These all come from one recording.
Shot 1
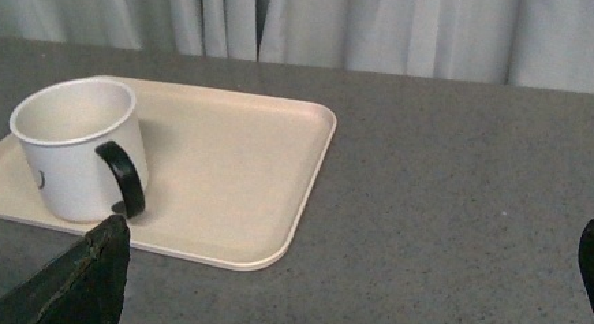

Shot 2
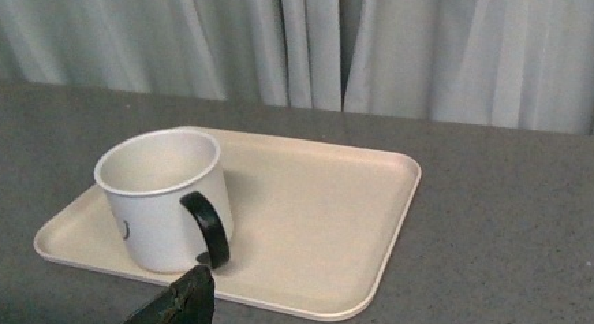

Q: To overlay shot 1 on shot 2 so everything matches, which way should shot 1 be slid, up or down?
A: Down
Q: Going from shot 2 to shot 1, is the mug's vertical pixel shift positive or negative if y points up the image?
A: Positive
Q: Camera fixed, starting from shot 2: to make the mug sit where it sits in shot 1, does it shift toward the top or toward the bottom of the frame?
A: Toward the top
